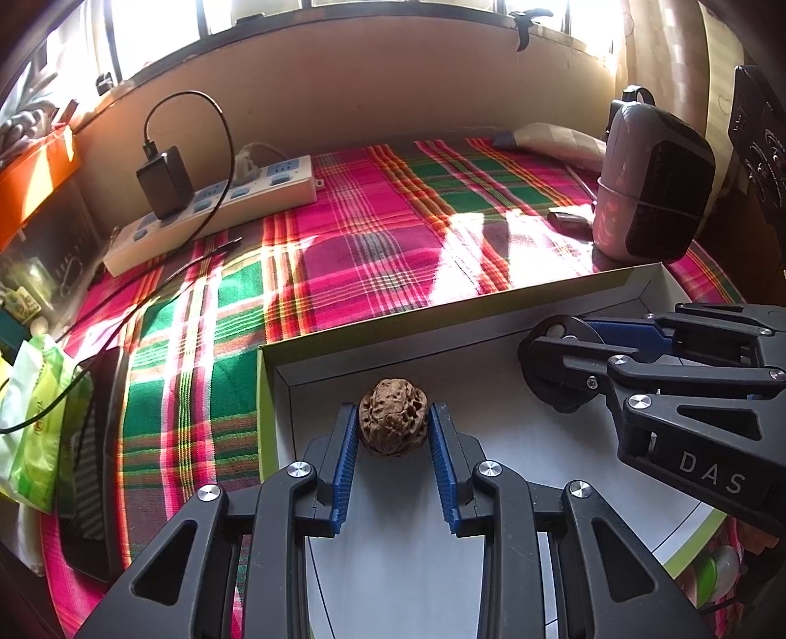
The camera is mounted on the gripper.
Input: check: width of the brown wrinkled walnut < 1 cm?
Output: no
Input: In this image, which is closer: the black charger or the brown wrinkled walnut? Tell me briefly.
Output: The closer one is the brown wrinkled walnut.
Input: Find the distance between the brown wrinkled walnut at (392, 418) and the black charger at (165, 184). Tell me briefly.
Output: About 29.3 cm apart.
